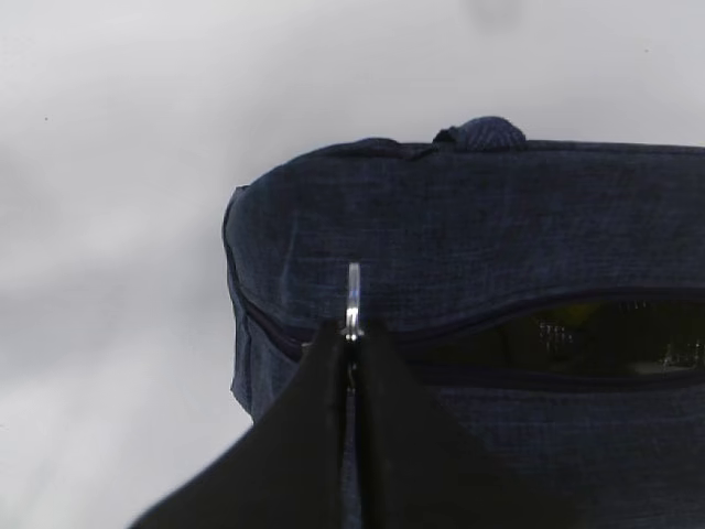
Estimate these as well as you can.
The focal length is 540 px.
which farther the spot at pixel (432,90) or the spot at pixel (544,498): spot at pixel (432,90)
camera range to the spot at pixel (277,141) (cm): 36.3
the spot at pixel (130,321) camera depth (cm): 34.2
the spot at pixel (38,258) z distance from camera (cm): 33.7
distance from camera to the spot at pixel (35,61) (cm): 34.7
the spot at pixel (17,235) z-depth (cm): 33.7
